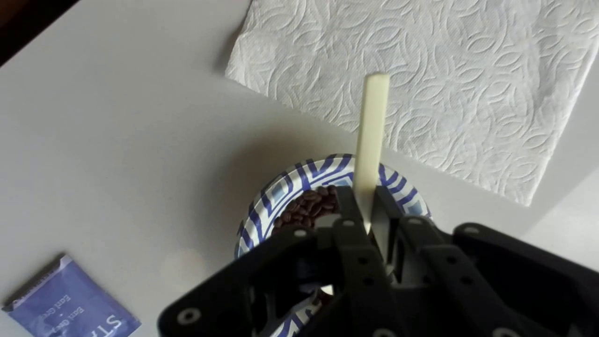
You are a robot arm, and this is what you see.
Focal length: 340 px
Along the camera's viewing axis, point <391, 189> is 25 centimetres out.
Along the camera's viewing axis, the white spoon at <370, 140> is 16 centimetres out.
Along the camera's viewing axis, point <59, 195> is 25 centimetres out.
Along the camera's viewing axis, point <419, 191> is 29 centimetres out.
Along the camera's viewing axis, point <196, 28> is 25 centimetres out.
